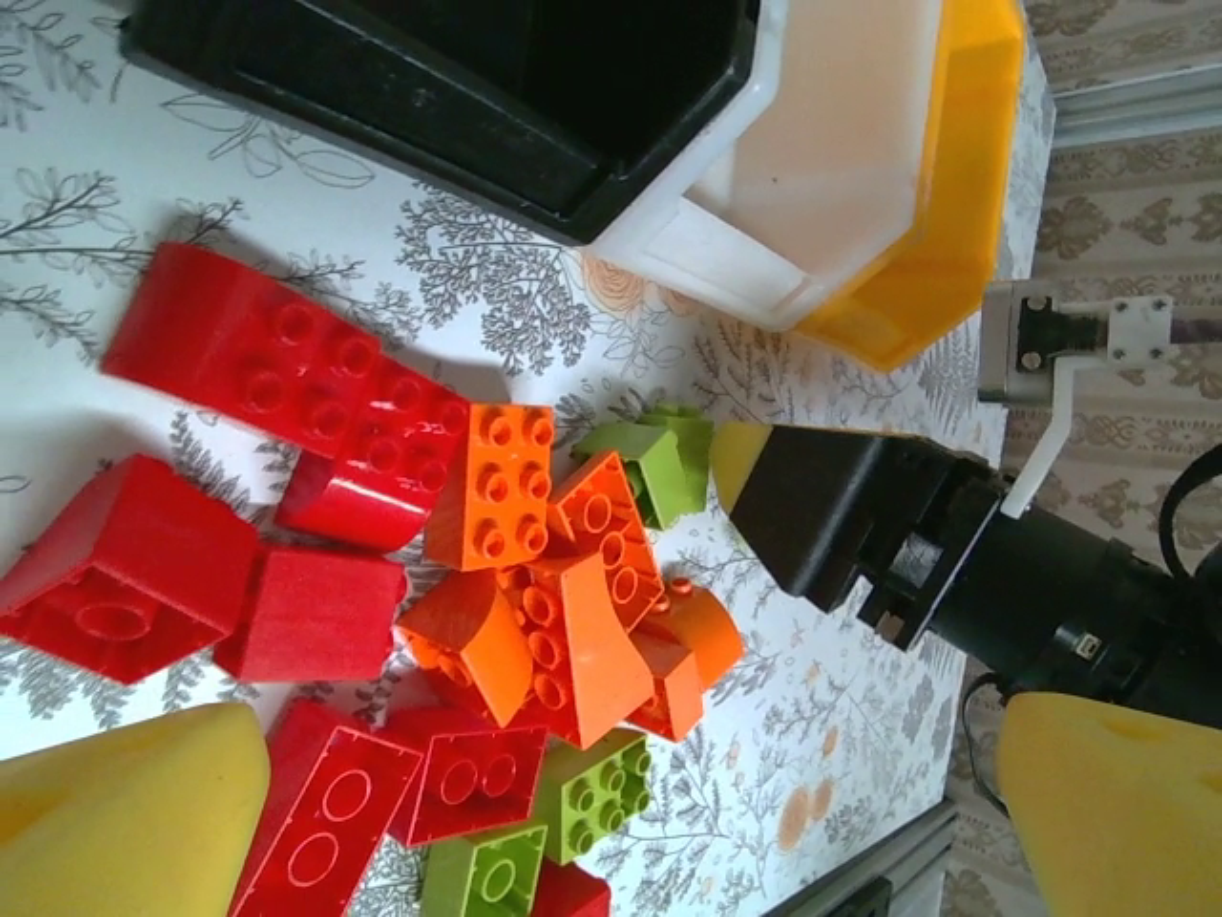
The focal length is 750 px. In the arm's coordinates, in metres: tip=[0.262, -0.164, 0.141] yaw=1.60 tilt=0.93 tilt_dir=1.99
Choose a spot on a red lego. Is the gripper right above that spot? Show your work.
Red lego: at (128, 583)
Spot straight below the gripper: (250, 580)
Offset right in the picture ≈ -0.025 m
Offset up in the picture ≈ 0.007 m
Picture right, in the arm's axes = (cos(yaw), sin(yaw)) = (cos(1.60), sin(1.60)) = (-0.029, 1.000)
Picture up, in the arm's axes = (-sin(yaw), cos(yaw)) = (-1.000, -0.029)
Move = offset right · picture right + offset up · picture up = -0.025 · (-0.029, 1.000) + 0.007 · (-1.000, -0.029) = (-0.006, -0.025) m
Target = tip + move = (0.262, -0.164) + (-0.006, -0.025) = (0.256, -0.189) m
Distance to move = √((-0.006)² + (-0.025)²) = 0.026 m
Lined up (within 0.02 m)? 0.026 ≥ 0.02, so no
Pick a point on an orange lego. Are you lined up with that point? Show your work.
Orange lego: at (489, 514)
Spot straight below the gripper: (250, 580)
Offset right in the picture ≈ 0.070 m
Offset up in the picture ≈ 0.002 m
Picture right, in the arm's axes = (cos(yaw), sin(yaw)) = (cos(1.60), sin(1.60)) = (-0.029, 1.000)
Picture up, in the arm's axes = (-sin(yaw), cos(yaw)) = (-1.000, -0.029)
Move = offset right · picture right + offset up · picture up = 0.070 · (-0.029, 1.000) + 0.002 · (-1.000, -0.029) = (-0.004, 0.070) m
Target = tip + move = (0.262, -0.164) + (-0.004, 0.070) = (0.258, -0.094) m
Distance to move = √((-0.004)² + 0.070²) = 0.070 m
Lined up (within 0.02 m)? 0.070 ≥ 0.02, so no
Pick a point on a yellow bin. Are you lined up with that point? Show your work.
Yellow bin: at (927, 285)
Spot straight below the gripper: (250, 580)
Offset right in the picture ≈ 0.330 m
Offset up in the picture ≈ 0.080 m
Picture right, in the arm's axes = (cos(yaw), sin(yaw)) = (cos(1.60), sin(1.60)) = (-0.029, 1.000)
Picture up, in the arm's axes = (-sin(yaw), cos(yaw)) = (-1.000, -0.029)
Move = offset right · picture right + offset up · picture up = 0.330 · (-0.029, 1.000) + 0.080 · (-1.000, -0.029) = (-0.090, 0.328) m
Target = tip + move = (0.262, -0.164) + (-0.090, 0.328) = (0.172, 0.164) m
Distance to move = √((-0.090)² + 0.328²) = 0.340 m
Lined up (within 0.02 m)? 0.340 ≥ 0.02, so no
